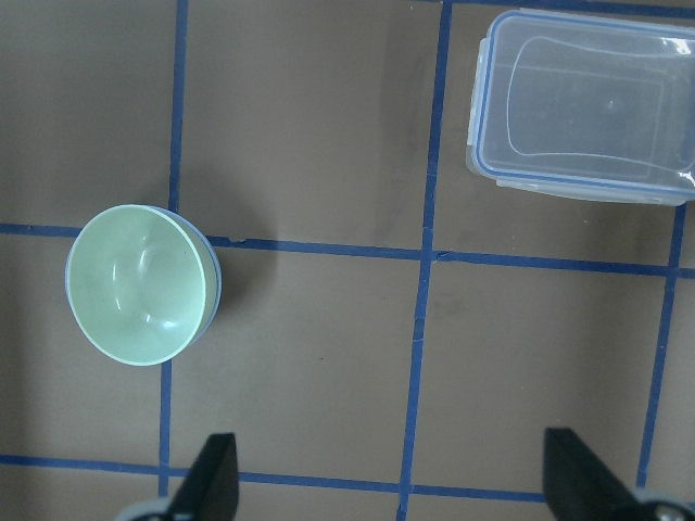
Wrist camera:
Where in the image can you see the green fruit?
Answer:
No green fruit in view.
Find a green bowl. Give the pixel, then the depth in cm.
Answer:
(137, 284), 49 cm
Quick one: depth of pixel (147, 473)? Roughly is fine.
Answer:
Roughly 52 cm.
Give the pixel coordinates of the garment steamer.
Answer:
Garment steamer not found.
